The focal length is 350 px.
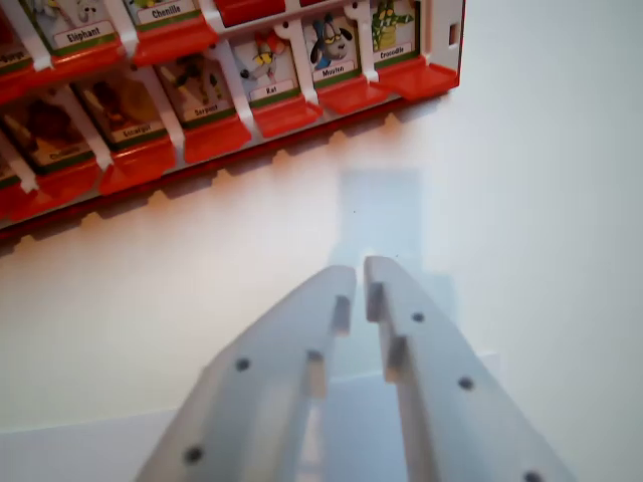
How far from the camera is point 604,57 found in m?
0.207

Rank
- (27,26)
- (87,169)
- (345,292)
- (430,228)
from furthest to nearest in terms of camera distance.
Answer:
1. (430,228)
2. (87,169)
3. (27,26)
4. (345,292)

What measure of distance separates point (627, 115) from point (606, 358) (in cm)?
14.2

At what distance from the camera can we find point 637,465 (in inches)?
7.14

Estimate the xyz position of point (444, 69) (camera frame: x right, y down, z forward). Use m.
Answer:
(0.055, -0.074, 0.161)

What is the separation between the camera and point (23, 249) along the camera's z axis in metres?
0.166

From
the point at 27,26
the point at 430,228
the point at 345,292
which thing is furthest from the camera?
the point at 430,228

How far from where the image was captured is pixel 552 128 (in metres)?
0.199

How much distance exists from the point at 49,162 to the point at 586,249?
27.0cm

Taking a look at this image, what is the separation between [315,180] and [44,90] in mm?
117

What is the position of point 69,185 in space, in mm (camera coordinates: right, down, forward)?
(-105, -19, 144)

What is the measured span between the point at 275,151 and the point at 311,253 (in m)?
0.057

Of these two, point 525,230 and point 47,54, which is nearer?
point 47,54

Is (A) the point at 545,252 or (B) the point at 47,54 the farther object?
(A) the point at 545,252

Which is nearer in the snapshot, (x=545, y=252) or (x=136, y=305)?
(x=136, y=305)

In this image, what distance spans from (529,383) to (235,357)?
0.584ft

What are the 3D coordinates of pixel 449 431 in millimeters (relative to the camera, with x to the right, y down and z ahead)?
(18, 30, 52)

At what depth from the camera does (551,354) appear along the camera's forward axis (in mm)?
185

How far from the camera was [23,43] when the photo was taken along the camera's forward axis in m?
0.120

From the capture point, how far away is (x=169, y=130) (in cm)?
15.3

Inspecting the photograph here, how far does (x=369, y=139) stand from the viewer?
0.619 ft

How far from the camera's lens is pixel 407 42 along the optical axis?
0.172 m

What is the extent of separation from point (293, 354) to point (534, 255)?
6.79 inches
